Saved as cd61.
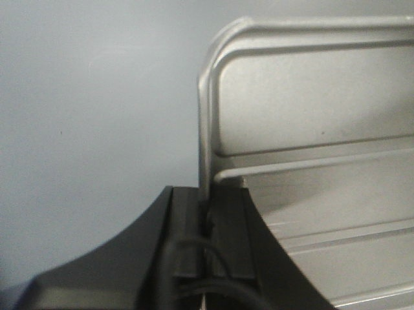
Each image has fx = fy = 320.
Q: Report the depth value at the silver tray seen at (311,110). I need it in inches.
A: Roughly 5.3 inches from the viewpoint.
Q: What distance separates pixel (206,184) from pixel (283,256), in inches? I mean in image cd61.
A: Roughly 1.5 inches in a straight line.
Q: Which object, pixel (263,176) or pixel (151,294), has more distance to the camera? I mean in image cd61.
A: My answer is pixel (263,176).
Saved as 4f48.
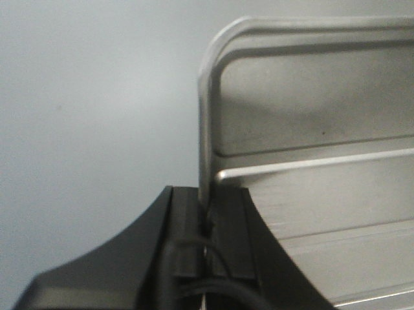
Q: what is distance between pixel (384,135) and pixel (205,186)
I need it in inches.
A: Somewhere around 3.8 inches.
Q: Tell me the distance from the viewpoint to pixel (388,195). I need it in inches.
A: 6.5 inches.
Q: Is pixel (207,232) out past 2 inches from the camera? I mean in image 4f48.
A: Yep
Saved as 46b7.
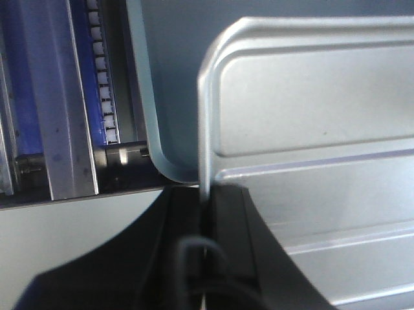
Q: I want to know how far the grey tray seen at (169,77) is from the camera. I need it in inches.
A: Close to 11.7 inches.
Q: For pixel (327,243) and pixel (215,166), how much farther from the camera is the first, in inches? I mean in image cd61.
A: 1.5 inches behind.
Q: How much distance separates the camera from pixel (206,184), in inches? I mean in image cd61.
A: Estimated at 4.3 inches.
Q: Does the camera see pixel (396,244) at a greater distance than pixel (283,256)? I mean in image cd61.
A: Yep
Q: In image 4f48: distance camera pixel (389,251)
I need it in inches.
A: The camera is 7.1 inches from pixel (389,251).
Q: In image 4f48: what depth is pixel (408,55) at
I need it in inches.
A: Around 5.9 inches.
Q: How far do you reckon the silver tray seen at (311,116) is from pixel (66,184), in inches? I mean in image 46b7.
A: Roughly 9.3 inches in a straight line.
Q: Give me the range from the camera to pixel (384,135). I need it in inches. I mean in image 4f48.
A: Close to 6.1 inches.
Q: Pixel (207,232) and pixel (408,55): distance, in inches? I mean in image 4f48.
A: They're about 5.1 inches apart.
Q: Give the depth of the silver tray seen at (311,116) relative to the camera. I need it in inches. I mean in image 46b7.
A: Depth: 5.4 inches.
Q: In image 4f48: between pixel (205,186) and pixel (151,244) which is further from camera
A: Probably pixel (205,186).
